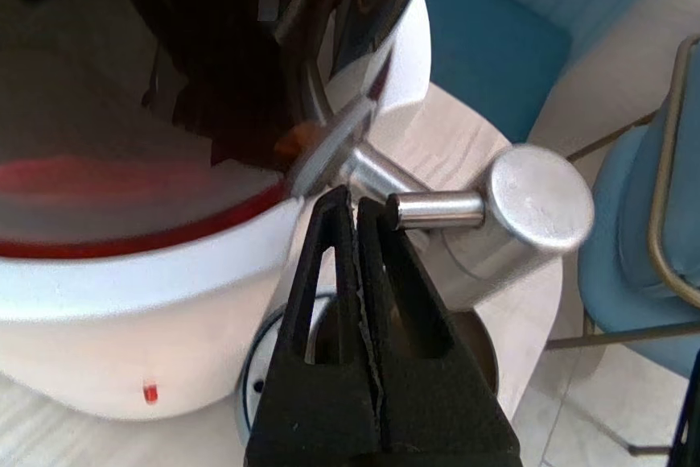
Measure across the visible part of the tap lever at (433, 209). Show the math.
Actual size ~ 2.1 cm
Edge pixels: (385, 212), (485, 207)
Apparent size = sqrt((485 - 385)**2 + (212 - 207)**2) = 100 px
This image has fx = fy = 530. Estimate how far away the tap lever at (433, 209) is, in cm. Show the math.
Distance from the camera = focal length * actual size / apparent size = 530 * 2.1 / 100 = 11.1 cm
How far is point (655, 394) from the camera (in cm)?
123.3
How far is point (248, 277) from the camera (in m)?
0.128
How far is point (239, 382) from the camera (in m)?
0.305
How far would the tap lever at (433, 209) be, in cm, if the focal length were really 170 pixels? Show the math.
Distance from the camera = focal length * actual size / apparent size = 170 * 2.1 / 100 = 3.6 cm
